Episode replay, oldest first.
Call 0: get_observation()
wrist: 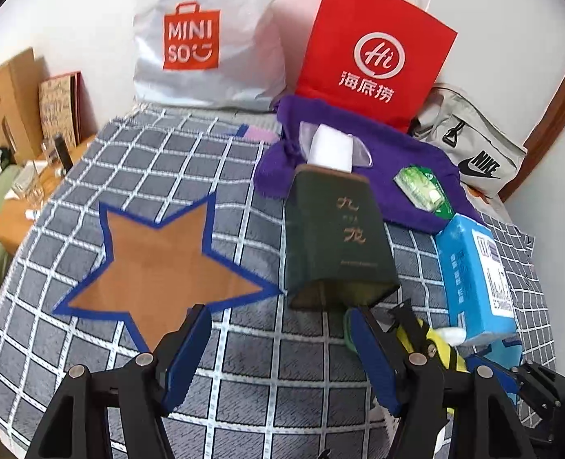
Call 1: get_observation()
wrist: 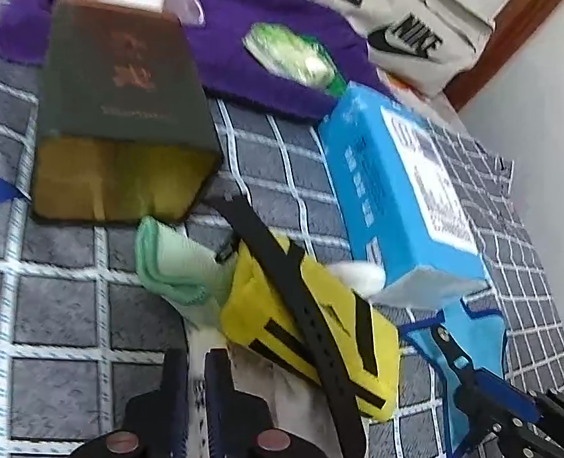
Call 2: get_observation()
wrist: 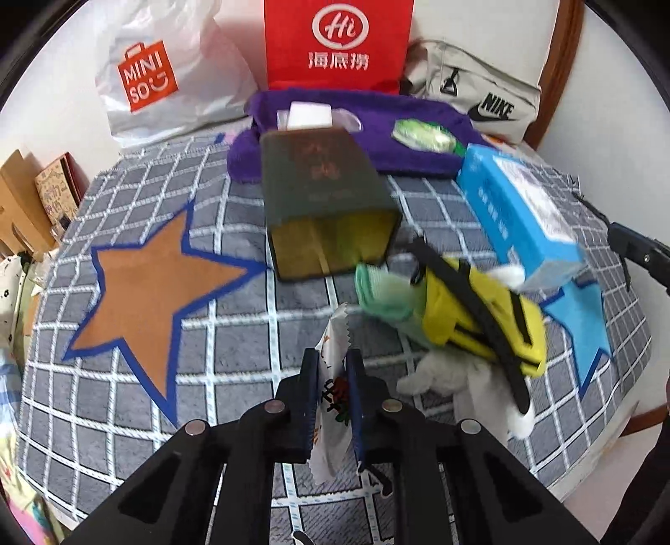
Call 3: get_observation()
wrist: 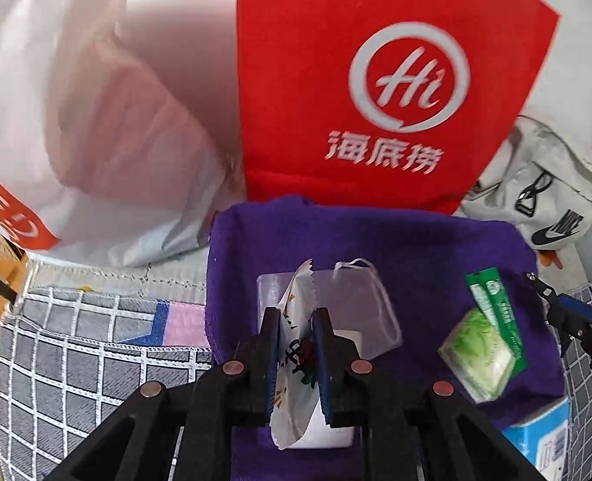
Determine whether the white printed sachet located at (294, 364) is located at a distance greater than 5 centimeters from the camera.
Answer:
Yes.
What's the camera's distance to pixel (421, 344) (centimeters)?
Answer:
20.0
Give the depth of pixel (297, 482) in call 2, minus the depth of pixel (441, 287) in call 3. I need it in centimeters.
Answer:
-11.8
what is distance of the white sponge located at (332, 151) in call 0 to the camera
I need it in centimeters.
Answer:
29.1
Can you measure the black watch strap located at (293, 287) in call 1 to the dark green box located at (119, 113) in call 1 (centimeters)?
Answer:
9.8
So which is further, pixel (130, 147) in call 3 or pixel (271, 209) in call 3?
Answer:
pixel (271, 209) in call 3
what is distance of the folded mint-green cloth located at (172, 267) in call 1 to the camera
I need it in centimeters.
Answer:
19.2
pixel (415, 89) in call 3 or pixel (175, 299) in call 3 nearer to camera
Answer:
pixel (415, 89) in call 3
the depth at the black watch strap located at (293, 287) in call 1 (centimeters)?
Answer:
16.3
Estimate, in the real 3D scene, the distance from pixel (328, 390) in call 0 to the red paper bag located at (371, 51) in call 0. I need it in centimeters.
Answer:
45.2
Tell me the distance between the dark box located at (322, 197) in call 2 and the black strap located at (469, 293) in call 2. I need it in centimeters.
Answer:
9.7
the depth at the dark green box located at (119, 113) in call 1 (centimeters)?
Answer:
14.9
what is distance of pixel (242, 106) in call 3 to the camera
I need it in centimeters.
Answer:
16.8
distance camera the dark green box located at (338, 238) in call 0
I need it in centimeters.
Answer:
18.3
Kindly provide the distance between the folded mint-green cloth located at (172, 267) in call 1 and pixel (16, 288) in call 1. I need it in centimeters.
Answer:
7.5
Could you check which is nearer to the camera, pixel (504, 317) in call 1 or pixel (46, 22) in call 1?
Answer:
pixel (46, 22) in call 1
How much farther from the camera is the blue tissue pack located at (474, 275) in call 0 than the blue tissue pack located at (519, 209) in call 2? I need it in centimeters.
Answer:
4.4
